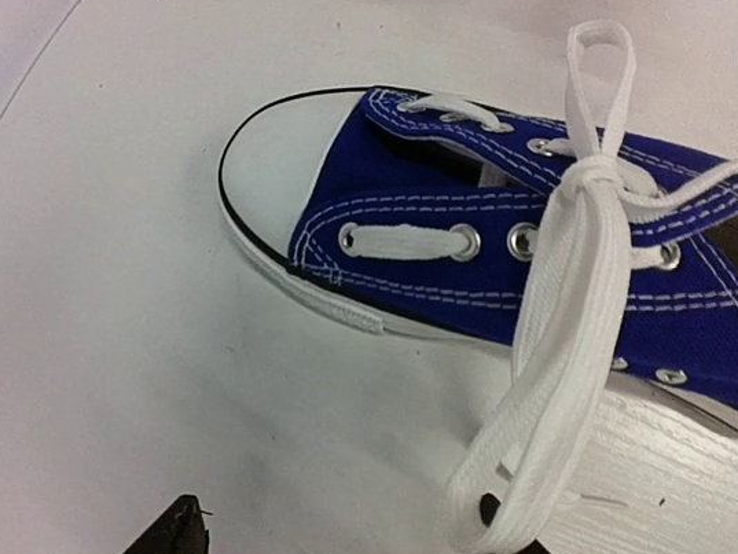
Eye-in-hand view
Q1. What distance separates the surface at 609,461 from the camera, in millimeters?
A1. 136 mm

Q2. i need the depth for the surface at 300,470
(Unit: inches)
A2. 7 in

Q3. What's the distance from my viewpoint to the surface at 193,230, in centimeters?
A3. 21 cm

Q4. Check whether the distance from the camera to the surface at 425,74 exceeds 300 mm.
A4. no

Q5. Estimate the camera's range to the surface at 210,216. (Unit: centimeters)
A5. 21 cm

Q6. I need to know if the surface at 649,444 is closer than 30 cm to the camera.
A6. yes

